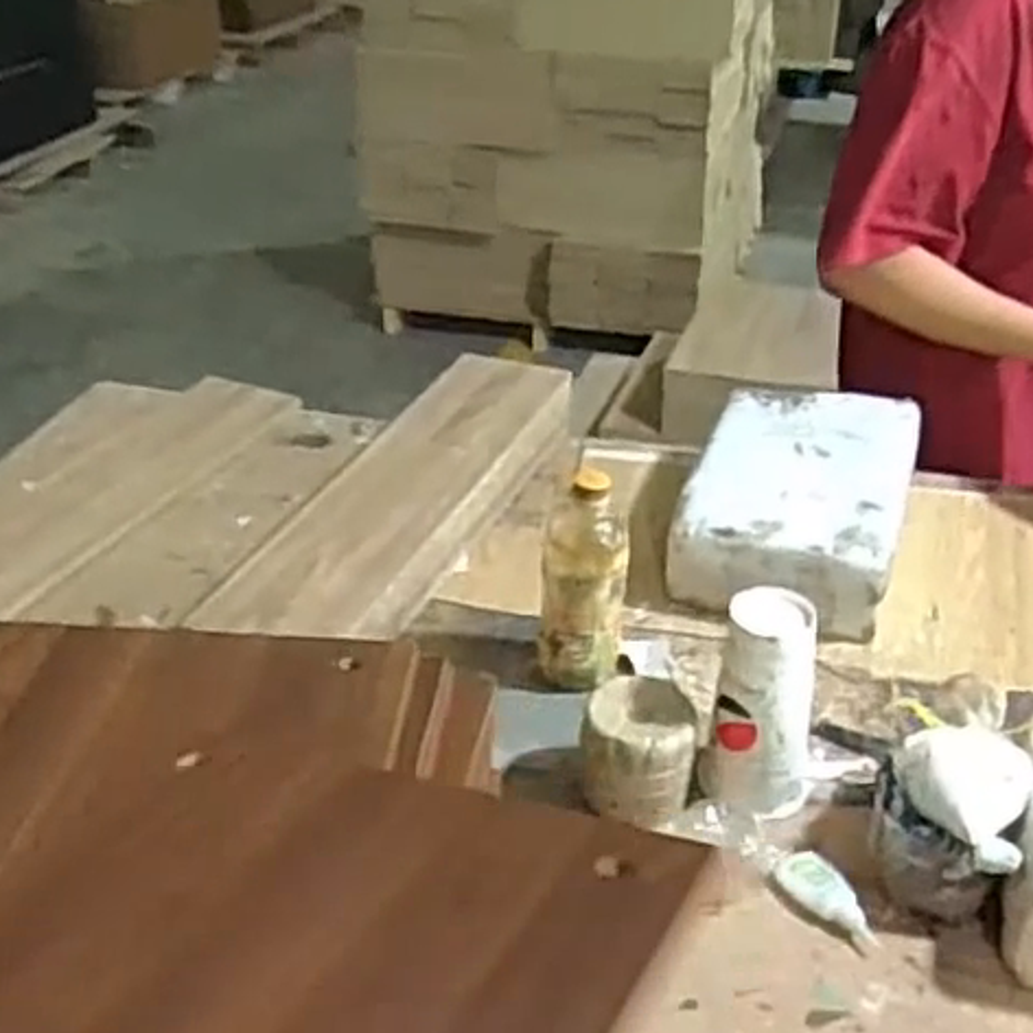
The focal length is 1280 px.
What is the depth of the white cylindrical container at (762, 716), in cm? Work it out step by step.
Endpoints: (766, 585), (758, 817)
Real span ≈ 17.2 cm
Span in the image = √((766 - 758)² + (817 - 585)²) = 232 px
Distance = focal length · real span / span in the image = 1280 · 17.2 / 232 = 94.9 cm
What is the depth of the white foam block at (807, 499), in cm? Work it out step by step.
Endpoints: (882, 397), (826, 638)
Real span ≈ 23.6 cm
Span in the image = √((882 - 826)² + (638 - 397)²) = 247 px
Distance = focal length · real span / span in the image = 1280 · 23.6 / 247 = 122.3 cm
